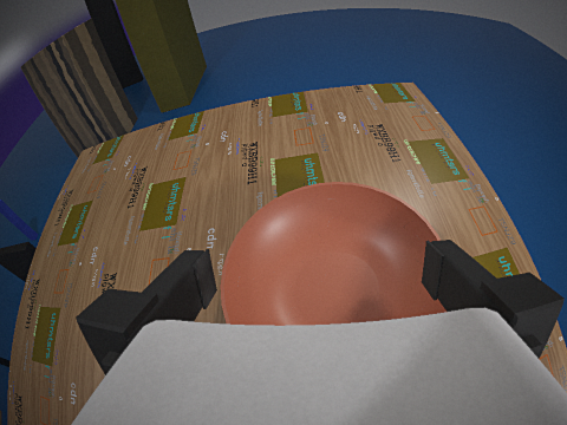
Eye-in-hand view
Q: Tell me if the bowl at (x=328, y=260) is beyond 20 cm from the camera. Reply YES or NO.
A: YES.
Q: Which one is closer up, the spot at (x=551, y=230) or the spot at (x=262, y=320)?
A: The spot at (x=262, y=320).
Q: How far back from the lens is the spot at (x=129, y=143) (centimetres)?
A: Roughly 44.9 cm.
Q: Estimate the distance between the camera and the spot at (x=435, y=221). Give it in centimetres.
A: Roughly 25.5 cm.
Q: Depth check: which is nearer the camera, the spot at (x=370, y=122) or the spot at (x=337, y=243)?
A: The spot at (x=337, y=243).
